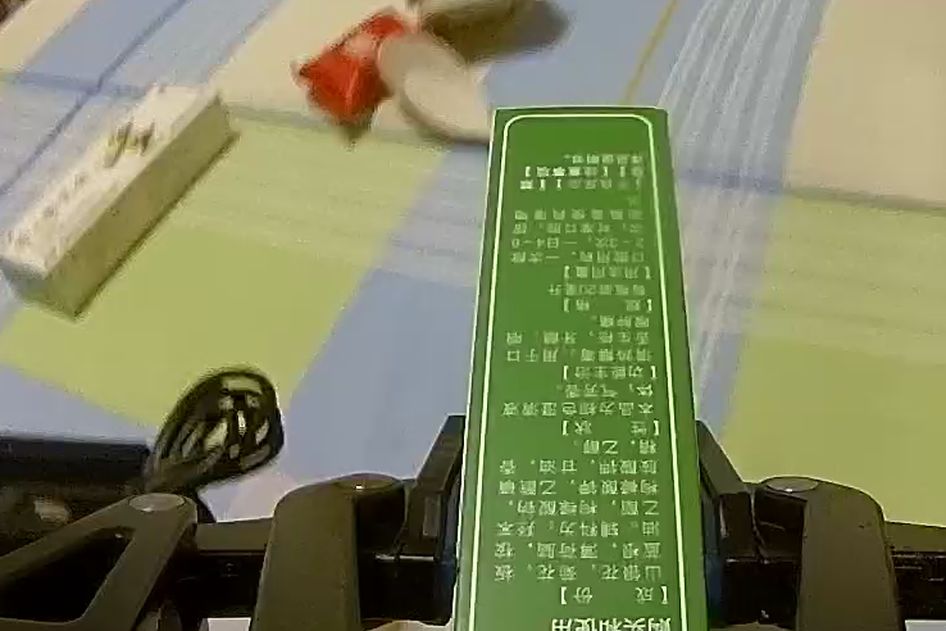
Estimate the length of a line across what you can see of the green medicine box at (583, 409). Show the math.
Real span ≈ 2.7 cm
Edges: (469, 409), (695, 409)
Apparent span = 695 - 469 = 226 px
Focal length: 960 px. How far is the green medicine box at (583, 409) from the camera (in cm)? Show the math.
Depth = focal length · real span / apparent span = 960 · 2.7 / 226 = 11.5 cm
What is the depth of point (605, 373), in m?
0.116
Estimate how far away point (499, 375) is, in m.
0.116
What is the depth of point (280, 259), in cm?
37.4
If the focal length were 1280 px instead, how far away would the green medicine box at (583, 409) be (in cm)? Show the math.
Depth = focal length · real span / apparent span = 1280 · 2.7 / 226 = 15.3 cm
